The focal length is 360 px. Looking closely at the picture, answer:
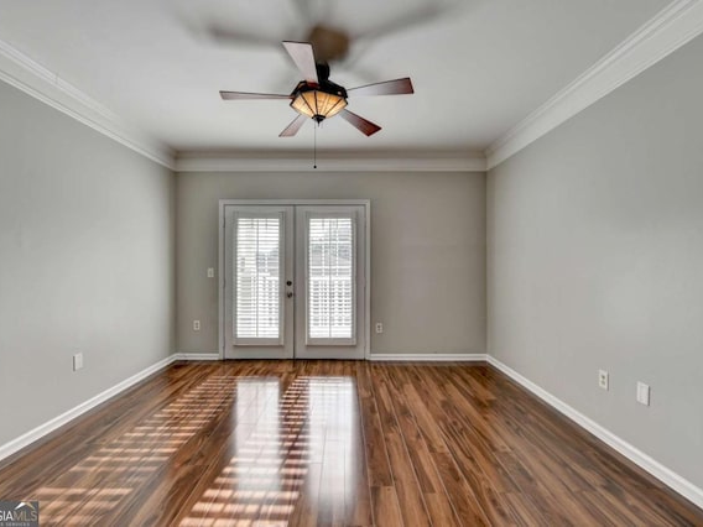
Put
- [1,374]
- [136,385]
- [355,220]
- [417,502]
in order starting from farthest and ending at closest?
[355,220] > [136,385] > [1,374] > [417,502]

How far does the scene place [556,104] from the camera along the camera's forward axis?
10.3ft

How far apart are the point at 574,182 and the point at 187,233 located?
4364 millimetres

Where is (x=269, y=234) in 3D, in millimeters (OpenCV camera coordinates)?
(-1058, -376, 4715)

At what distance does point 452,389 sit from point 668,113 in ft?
9.12

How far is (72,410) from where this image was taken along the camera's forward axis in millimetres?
2982

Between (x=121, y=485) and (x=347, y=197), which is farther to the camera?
(x=347, y=197)

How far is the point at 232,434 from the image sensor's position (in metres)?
2.69

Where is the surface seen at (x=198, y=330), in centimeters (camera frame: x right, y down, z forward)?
(-198, 87, 476)

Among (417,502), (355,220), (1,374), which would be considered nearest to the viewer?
(417,502)

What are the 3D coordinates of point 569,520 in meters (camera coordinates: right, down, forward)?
(1.08, 1.27, 1.78)

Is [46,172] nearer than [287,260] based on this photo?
Yes

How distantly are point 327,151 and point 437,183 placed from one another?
1.48 meters

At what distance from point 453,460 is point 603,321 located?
58.2 inches

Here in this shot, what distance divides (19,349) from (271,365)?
8.09 ft

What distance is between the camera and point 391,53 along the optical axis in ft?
8.12

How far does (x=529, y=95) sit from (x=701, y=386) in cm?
242

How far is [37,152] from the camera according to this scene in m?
2.69

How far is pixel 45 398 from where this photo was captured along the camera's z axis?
272 cm

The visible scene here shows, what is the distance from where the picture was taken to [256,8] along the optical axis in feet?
6.75

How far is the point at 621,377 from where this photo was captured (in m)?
2.43

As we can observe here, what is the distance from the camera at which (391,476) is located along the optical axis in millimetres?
2141

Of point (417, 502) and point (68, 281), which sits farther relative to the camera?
point (68, 281)
